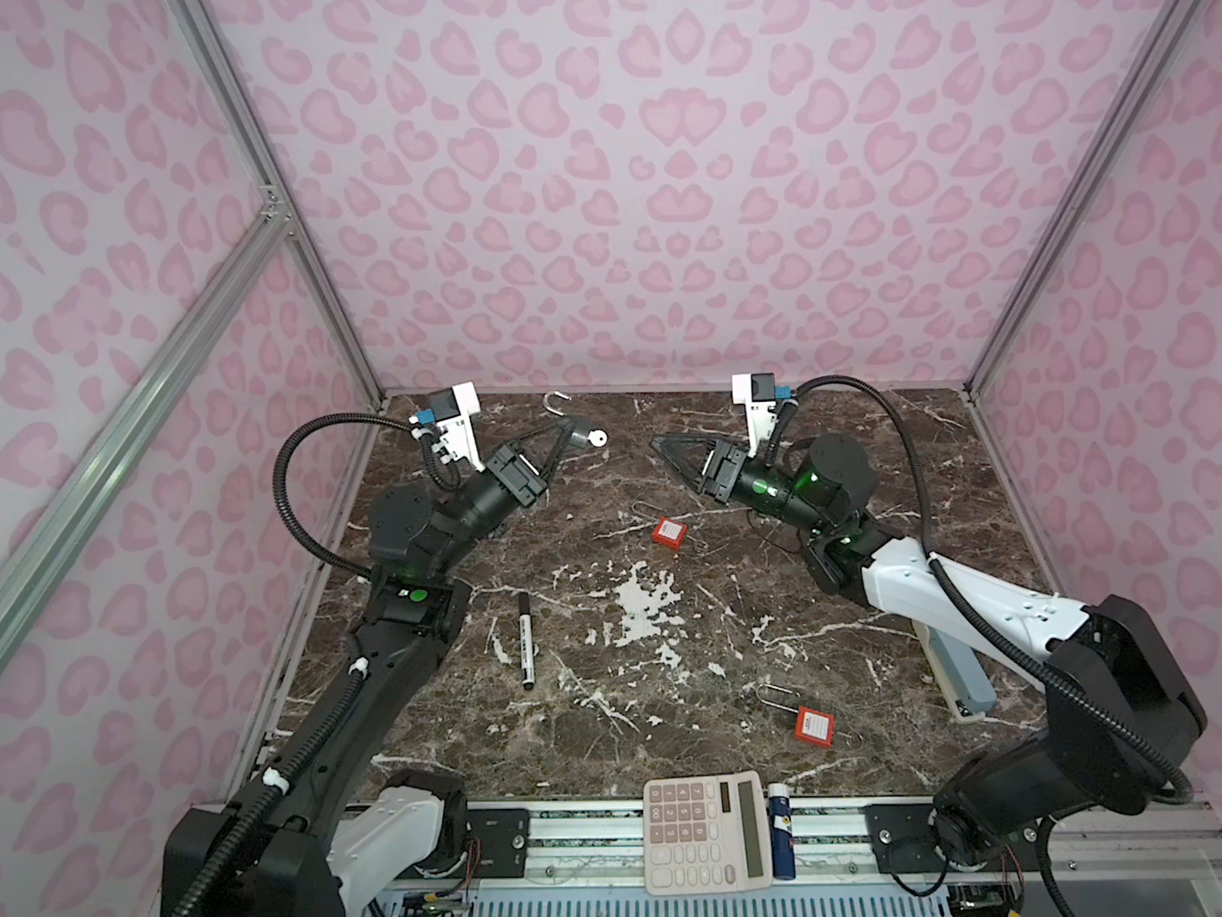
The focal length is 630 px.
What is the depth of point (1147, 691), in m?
0.468
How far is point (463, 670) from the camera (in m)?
0.888
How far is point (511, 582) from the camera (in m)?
0.971
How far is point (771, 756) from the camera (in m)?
0.811
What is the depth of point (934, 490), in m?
1.082
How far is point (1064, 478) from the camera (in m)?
1.035
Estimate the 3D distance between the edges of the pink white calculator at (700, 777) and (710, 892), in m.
0.113
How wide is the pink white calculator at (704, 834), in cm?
14.7
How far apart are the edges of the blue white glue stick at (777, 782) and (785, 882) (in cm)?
10.0
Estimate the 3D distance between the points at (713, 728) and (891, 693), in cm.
25.0
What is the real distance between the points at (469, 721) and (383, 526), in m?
0.430
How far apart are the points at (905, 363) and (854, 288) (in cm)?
22.3
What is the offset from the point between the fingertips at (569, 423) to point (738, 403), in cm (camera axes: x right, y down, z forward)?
18.3, -2.2, 0.5
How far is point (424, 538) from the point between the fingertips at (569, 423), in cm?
20.2
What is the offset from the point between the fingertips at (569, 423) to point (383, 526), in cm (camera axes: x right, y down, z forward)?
-14.2, 9.2, -14.0
